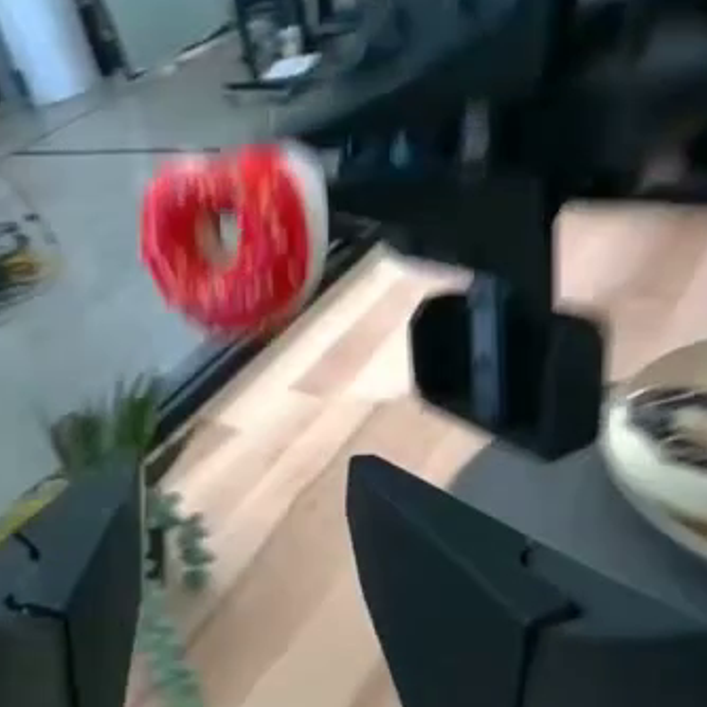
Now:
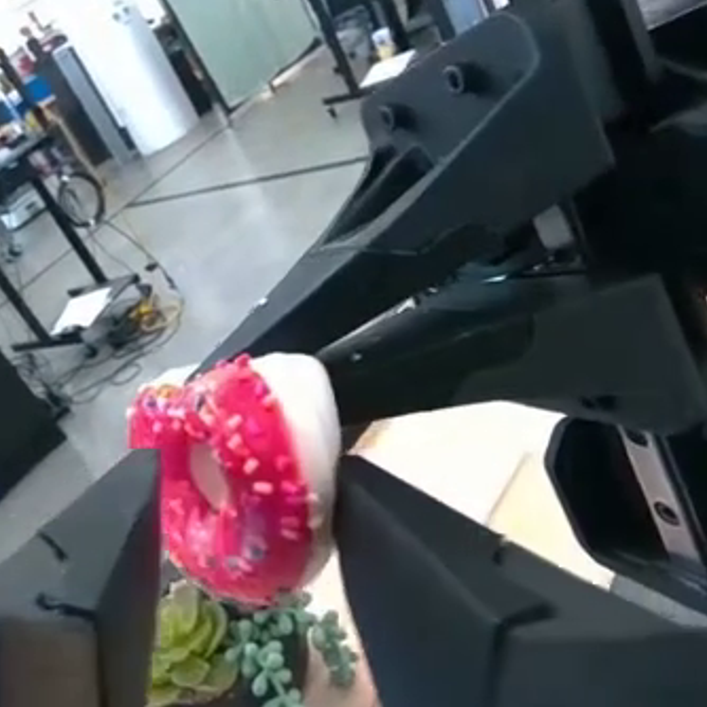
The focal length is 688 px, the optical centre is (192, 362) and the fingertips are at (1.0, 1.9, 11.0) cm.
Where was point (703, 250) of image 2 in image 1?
[580, 162]
